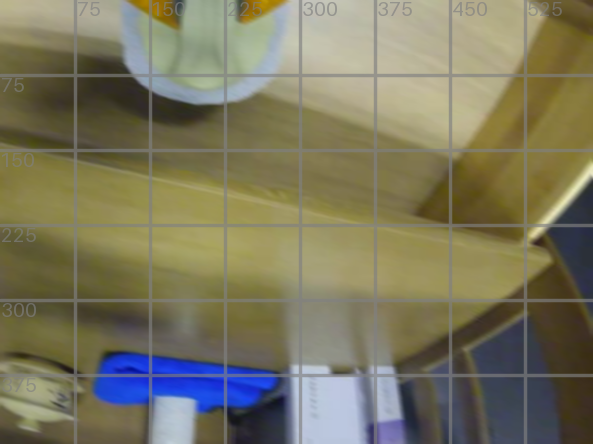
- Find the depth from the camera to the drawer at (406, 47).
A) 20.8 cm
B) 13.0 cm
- A)
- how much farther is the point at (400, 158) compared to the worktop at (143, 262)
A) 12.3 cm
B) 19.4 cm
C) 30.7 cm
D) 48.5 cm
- A)
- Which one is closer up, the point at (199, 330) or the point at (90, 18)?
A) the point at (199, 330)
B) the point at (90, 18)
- B)
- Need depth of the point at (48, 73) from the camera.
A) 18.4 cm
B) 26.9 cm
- A)
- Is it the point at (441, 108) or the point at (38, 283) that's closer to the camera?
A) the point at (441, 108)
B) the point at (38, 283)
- B)
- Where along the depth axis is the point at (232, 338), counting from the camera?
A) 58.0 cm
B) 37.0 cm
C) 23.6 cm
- C)
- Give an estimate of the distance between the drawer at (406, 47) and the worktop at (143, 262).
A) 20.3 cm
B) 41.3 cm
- A)
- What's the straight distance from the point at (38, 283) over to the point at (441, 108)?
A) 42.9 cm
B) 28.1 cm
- B)
